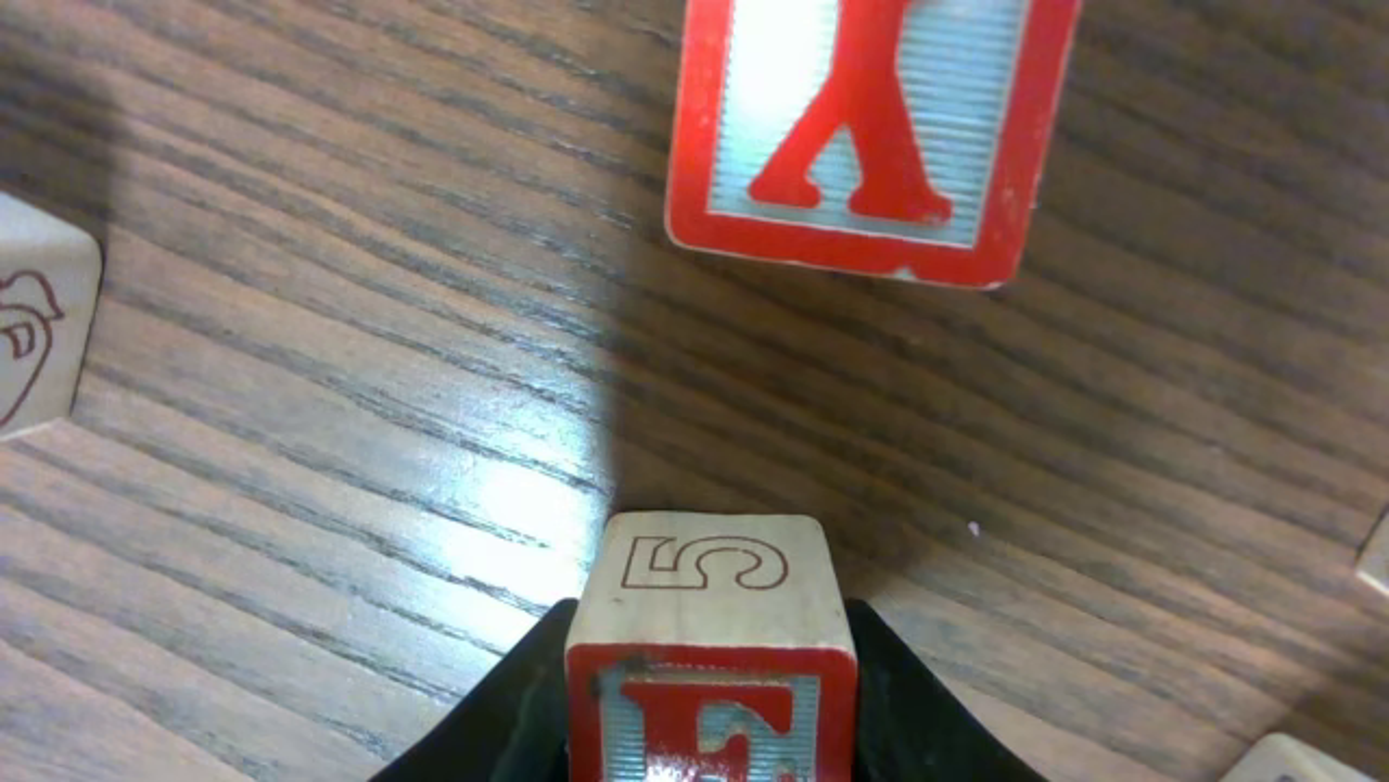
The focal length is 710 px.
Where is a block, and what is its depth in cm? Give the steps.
Position in the image: (710, 663)
Edge pixels: (567, 647), (854, 647)
Size in pixels = 854 − 567 = 287 px
Actual size ≈ 2.9 cm
Depth = focal length × actual size / size in pixels = 710 × 2.9 / 287 = 7.2 cm
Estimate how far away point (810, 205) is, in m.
0.059
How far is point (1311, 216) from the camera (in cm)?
8.3
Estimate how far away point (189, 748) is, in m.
0.120
